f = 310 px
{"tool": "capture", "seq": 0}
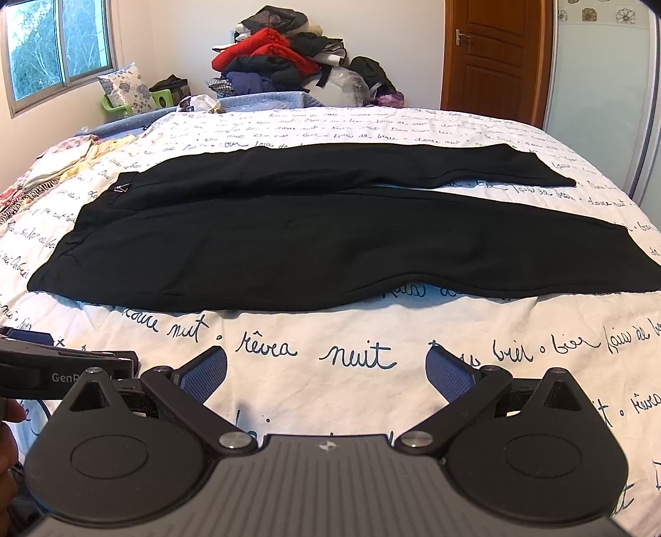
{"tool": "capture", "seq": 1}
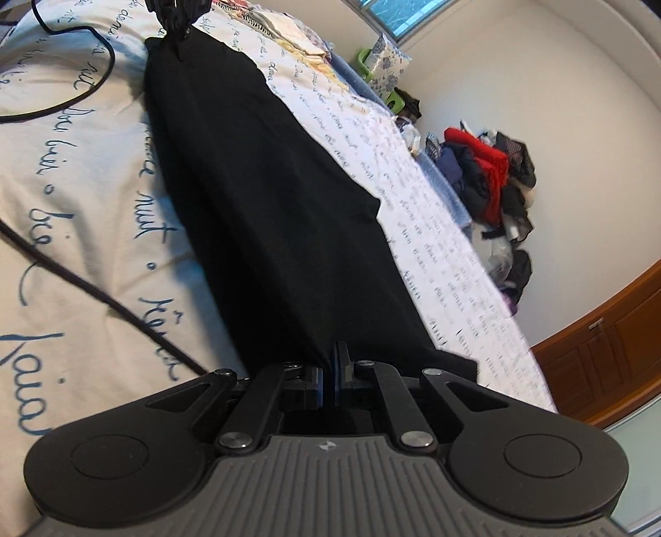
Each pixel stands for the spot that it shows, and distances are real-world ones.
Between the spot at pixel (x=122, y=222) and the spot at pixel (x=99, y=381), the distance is 86 mm.
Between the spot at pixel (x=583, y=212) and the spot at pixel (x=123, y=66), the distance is 2714 mm.
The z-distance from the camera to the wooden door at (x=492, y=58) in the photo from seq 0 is 1757 mm.
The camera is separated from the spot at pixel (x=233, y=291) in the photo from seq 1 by 151 mm.
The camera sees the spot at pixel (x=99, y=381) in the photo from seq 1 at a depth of 95 mm.
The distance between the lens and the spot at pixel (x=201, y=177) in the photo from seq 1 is 152 mm.
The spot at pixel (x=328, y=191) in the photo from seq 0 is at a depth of 355 mm.
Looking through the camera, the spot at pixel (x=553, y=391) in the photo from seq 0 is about 69 mm away.
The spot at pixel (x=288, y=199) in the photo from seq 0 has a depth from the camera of 344 mm.
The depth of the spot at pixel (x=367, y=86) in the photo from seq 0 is 1925 mm.
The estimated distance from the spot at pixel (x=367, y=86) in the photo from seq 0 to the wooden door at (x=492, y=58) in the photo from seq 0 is 1124 mm.
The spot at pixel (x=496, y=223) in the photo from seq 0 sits 295 mm from the camera.
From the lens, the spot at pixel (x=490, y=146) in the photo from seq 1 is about 1708 mm away.
